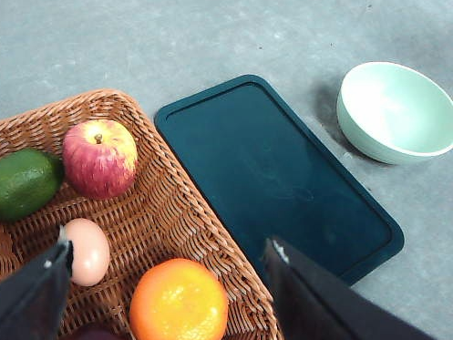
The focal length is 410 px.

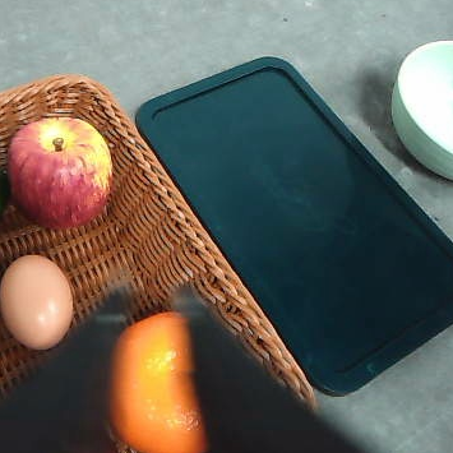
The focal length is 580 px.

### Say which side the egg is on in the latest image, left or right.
left

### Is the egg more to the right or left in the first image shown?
left

